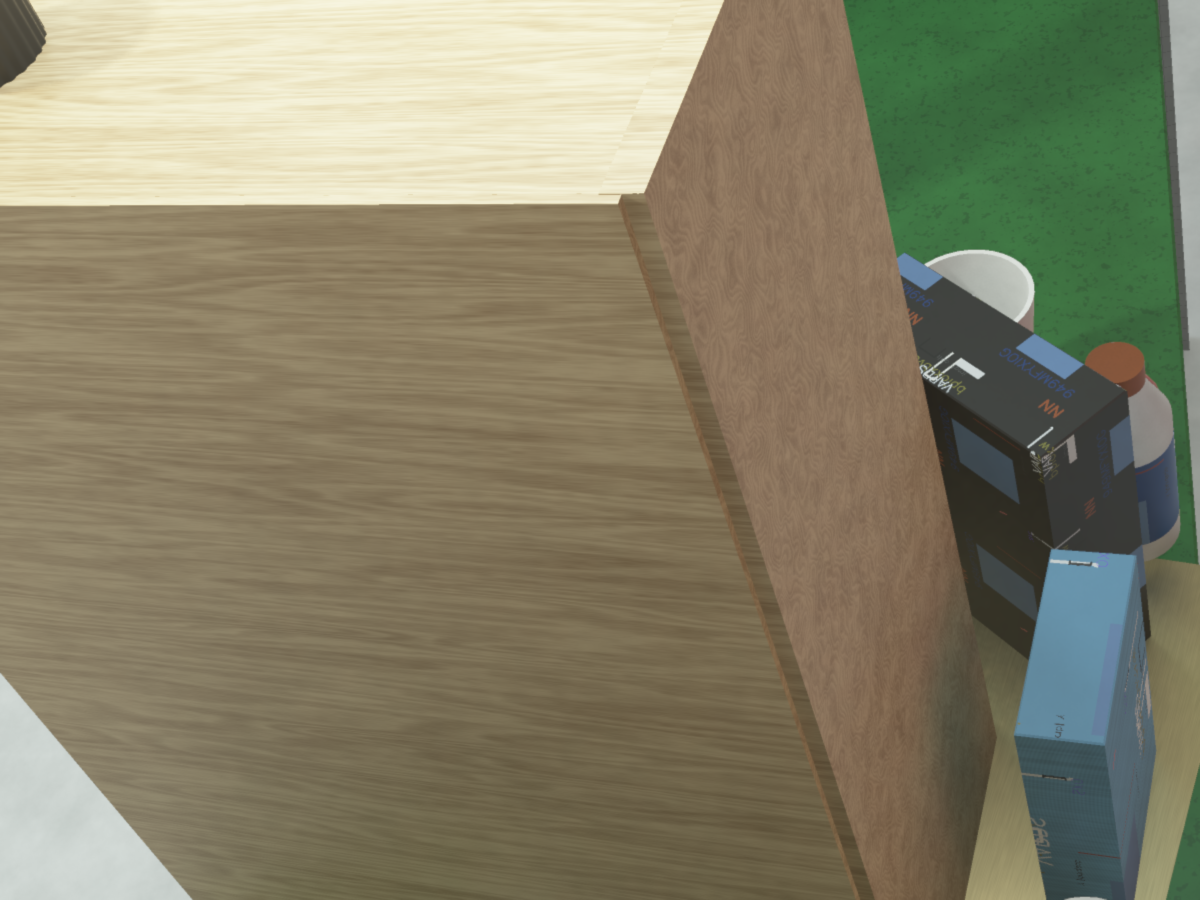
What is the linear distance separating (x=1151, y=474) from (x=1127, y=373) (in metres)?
0.067

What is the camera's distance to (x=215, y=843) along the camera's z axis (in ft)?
3.067

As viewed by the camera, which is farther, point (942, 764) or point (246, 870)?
point (246, 870)

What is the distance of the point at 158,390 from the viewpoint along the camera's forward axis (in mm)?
642

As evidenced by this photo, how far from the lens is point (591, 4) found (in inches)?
22.68

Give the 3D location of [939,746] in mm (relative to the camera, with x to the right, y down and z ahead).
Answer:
(159, 139, 879)

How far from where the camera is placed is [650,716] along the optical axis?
0.712m

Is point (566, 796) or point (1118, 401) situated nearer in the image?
point (566, 796)

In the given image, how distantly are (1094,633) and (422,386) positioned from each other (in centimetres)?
38.2

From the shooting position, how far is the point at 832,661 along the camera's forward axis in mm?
702

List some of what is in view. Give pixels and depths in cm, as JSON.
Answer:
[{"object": "box", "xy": [1088, 727], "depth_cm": 80.8}]

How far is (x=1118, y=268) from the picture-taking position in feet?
3.998

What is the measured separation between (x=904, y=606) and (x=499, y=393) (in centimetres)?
28.2

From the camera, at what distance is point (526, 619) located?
2.247 ft

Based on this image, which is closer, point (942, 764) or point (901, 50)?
point (942, 764)

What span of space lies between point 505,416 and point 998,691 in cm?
51.9

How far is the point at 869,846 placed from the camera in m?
0.766

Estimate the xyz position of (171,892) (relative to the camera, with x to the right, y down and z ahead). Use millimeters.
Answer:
(-429, 443, 1880)
